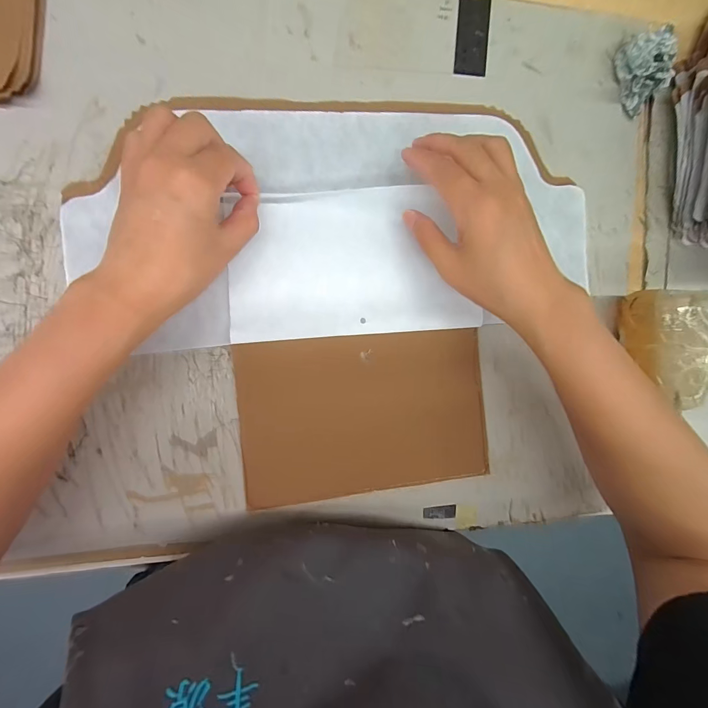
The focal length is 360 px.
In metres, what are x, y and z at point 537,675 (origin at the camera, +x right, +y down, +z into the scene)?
(0.096, 0.169, 0.190)

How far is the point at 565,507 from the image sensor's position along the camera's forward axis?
32.7cm

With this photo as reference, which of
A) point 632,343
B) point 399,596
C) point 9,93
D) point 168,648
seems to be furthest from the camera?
point 632,343

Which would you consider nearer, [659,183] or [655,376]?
[655,376]

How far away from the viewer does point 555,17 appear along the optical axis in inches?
12.53

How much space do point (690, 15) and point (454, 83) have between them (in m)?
0.245

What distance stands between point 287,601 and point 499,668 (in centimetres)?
11.7

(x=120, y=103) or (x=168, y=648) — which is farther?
(x=120, y=103)

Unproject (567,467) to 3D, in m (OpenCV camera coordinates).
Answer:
(0.195, 0.103, 0.329)

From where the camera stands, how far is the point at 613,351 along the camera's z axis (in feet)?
0.776

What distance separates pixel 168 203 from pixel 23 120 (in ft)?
0.539

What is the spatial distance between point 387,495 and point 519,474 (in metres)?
0.121

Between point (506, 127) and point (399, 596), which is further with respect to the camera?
point (506, 127)

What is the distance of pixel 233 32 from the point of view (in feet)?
0.914

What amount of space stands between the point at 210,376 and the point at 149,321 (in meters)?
0.080

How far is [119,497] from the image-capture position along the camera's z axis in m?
0.269

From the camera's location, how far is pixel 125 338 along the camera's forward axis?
0.204 metres

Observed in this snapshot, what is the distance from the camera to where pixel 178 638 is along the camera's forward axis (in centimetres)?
16.7

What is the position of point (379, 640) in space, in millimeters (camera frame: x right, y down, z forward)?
(14, 156, 197)

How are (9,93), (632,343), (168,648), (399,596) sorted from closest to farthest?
(168,648) < (399,596) < (9,93) < (632,343)

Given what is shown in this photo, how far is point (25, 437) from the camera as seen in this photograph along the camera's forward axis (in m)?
0.188

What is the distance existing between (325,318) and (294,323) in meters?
0.025

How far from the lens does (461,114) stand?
0.308 metres
